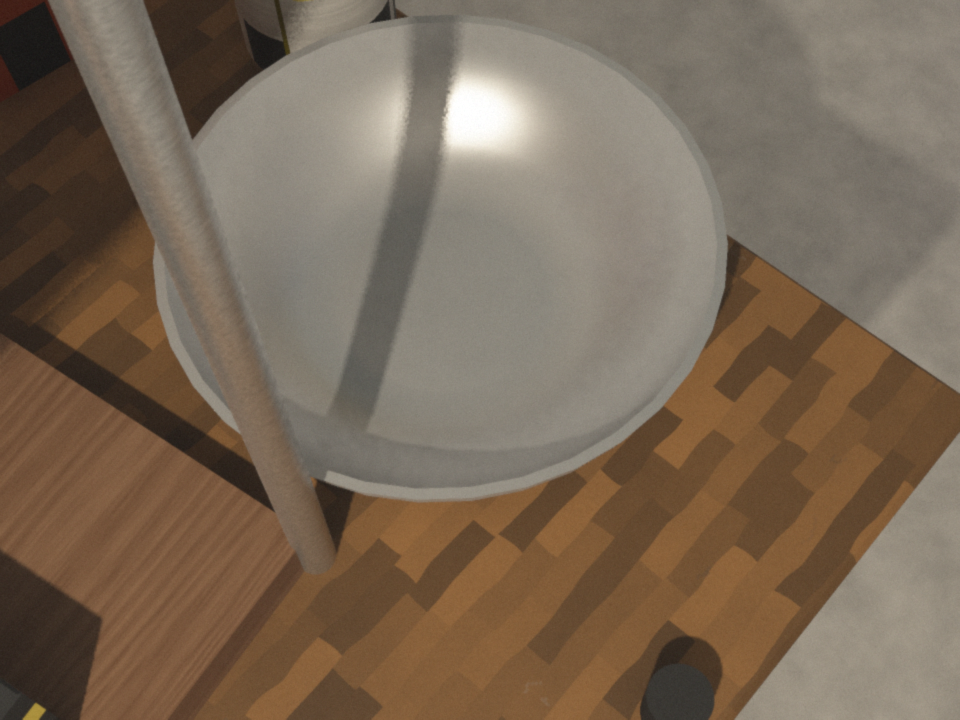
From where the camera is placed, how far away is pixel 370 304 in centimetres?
39.0

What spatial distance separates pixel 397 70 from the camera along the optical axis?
1.323 ft

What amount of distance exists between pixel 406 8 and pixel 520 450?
124.4 cm

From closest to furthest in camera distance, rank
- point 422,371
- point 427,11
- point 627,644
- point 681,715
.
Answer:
point 681,715 → point 627,644 → point 422,371 → point 427,11

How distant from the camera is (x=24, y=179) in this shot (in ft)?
1.375

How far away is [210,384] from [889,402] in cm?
19.7

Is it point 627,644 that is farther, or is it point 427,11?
point 427,11

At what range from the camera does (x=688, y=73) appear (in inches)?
57.52

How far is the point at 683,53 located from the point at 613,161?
1136 millimetres

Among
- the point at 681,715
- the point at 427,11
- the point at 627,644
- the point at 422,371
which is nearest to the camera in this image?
the point at 681,715

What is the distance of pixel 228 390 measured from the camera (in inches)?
9.96

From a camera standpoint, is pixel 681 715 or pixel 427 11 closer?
pixel 681 715

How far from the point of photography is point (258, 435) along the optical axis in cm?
27.1

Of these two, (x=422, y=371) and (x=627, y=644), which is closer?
(x=627, y=644)

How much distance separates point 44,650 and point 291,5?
8.03 inches

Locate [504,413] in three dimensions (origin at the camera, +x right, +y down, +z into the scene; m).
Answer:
(0.007, 0.016, 0.372)

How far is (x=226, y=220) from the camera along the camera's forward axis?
38.4 centimetres

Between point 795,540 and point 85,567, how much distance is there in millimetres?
195

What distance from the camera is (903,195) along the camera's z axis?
4.522 ft

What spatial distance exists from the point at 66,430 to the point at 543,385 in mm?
137

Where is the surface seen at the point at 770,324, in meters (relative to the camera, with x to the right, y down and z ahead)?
(0.089, -0.011, 0.390)

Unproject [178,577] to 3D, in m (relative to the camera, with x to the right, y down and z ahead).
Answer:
(-0.080, 0.058, 0.337)

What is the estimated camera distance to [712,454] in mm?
370
